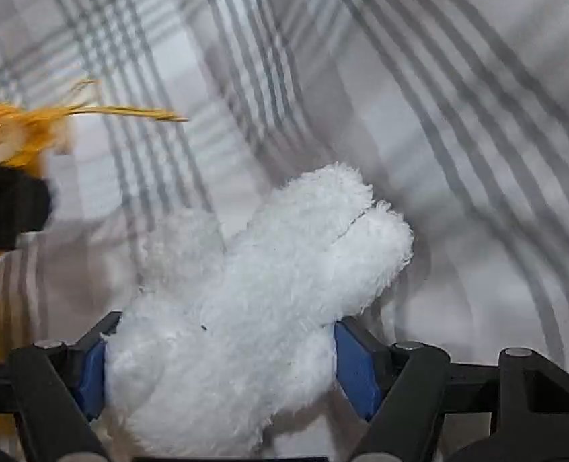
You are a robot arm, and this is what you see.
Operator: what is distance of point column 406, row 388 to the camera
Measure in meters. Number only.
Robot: 0.081
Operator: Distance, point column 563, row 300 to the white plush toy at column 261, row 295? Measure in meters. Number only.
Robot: 0.084
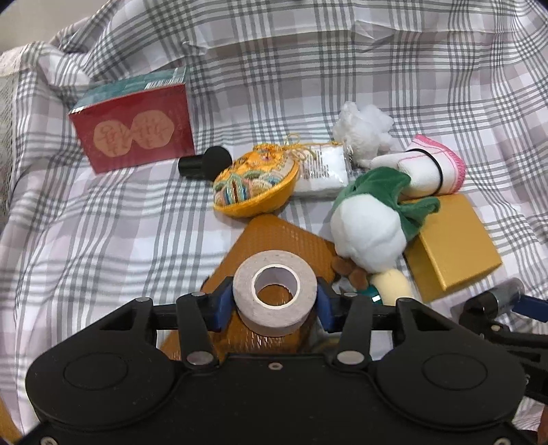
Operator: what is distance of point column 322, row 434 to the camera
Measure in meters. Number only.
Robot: 0.036
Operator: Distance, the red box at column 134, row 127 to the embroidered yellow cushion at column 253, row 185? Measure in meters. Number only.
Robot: 0.157
